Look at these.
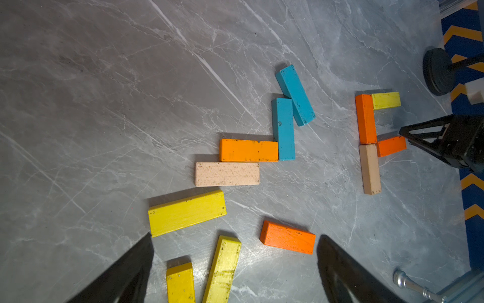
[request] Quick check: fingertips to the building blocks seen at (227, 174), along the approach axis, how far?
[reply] Approximately 12.2 cm.
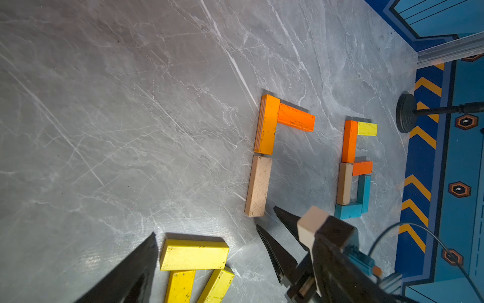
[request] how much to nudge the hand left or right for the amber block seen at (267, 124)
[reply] From here, 4.8 cm right.
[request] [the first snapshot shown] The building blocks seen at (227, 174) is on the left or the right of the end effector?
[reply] Left, as far as I can tell.
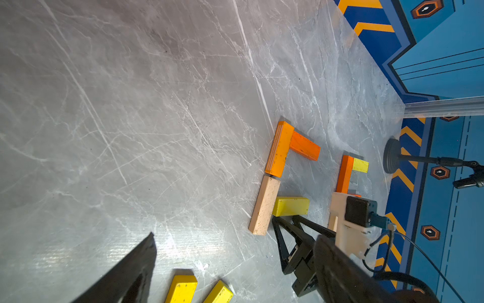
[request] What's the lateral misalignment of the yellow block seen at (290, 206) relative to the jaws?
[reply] Close to 10.0 cm right.
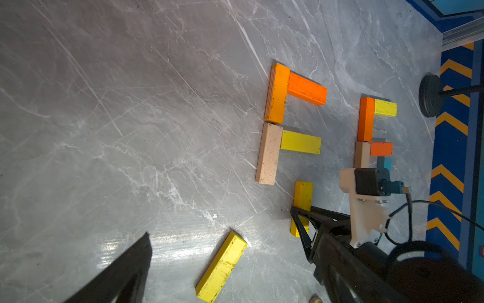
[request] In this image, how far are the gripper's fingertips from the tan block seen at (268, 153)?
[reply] Roughly 18.2 cm.
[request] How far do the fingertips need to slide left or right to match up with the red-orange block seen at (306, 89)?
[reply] My estimate is 12.2 cm right.
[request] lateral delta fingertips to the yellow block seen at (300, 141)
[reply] Looks like 11.0 cm right.
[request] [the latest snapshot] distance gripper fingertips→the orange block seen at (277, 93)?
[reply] Estimated at 22.8 cm.
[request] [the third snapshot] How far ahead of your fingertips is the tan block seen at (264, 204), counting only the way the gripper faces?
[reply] Approx. 14.5 cm.
